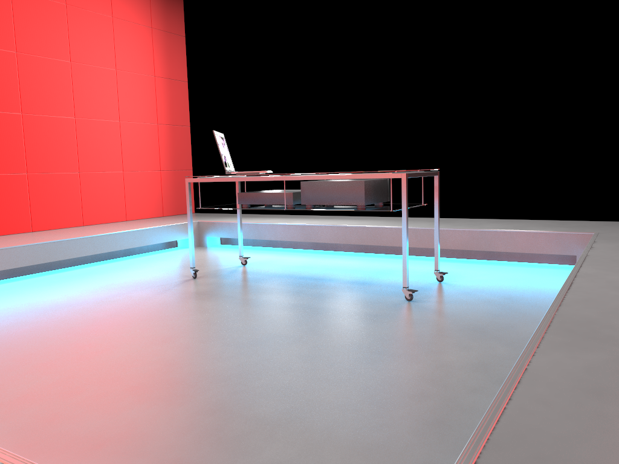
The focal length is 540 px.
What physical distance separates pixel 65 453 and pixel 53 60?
14.0ft

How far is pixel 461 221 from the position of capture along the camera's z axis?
174 inches

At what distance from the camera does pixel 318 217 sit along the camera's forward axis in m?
5.24

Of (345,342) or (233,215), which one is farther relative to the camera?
(233,215)

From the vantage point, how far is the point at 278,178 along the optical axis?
3174mm

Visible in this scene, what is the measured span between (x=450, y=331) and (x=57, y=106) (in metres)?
4.06

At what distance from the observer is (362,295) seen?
3.01 m

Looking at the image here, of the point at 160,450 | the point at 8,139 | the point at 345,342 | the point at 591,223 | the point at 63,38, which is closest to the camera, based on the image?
the point at 160,450

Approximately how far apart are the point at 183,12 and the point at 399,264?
13.2 feet

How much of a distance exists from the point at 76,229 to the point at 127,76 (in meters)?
1.70

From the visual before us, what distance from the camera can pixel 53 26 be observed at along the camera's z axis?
15.4ft

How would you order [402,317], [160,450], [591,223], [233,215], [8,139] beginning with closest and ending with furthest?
[160,450] → [402,317] → [591,223] → [8,139] → [233,215]

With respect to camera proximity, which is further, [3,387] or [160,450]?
[3,387]

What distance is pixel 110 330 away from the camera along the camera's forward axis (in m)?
2.47

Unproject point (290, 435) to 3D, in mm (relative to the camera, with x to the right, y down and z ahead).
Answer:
(-51, 544, 1433)

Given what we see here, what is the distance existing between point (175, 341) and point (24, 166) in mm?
3073

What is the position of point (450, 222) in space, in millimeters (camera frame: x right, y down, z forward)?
(1146, -76, 4351)

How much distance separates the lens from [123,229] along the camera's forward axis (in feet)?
15.2

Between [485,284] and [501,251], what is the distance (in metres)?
0.67

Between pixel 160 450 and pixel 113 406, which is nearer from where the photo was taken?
pixel 160 450

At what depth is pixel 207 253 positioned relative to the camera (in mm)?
4763

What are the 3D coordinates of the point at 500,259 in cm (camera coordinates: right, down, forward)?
(141, 20, 395)

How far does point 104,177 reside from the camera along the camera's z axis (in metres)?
5.21
